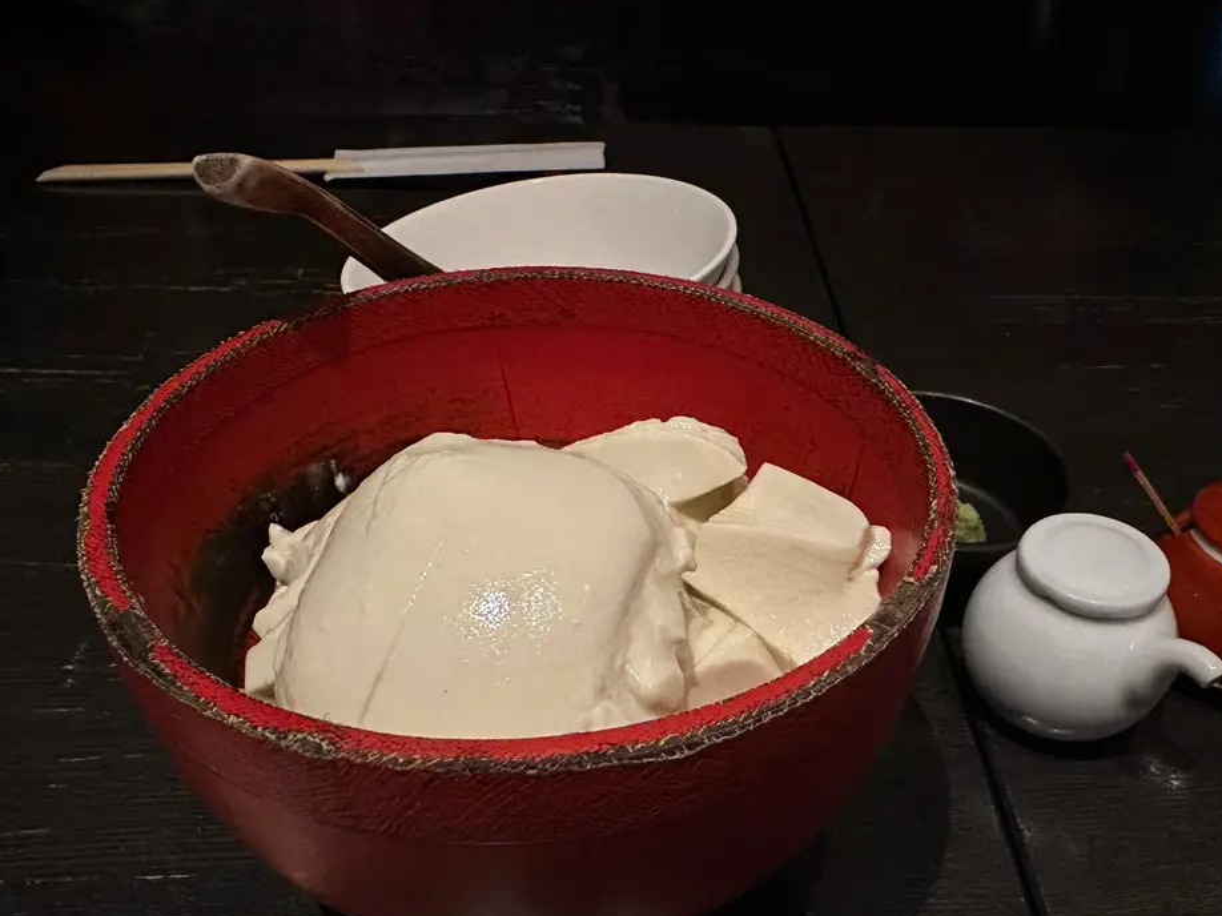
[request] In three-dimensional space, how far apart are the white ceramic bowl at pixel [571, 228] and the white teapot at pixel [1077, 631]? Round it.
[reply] 12 inches
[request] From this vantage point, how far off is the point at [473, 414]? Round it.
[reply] 17 inches
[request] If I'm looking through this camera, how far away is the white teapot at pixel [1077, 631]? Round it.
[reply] 18 inches
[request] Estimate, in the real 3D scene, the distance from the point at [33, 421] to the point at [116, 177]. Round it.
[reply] 9 inches
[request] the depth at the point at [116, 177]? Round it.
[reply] 30 inches
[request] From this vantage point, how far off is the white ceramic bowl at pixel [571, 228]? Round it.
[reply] 25 inches
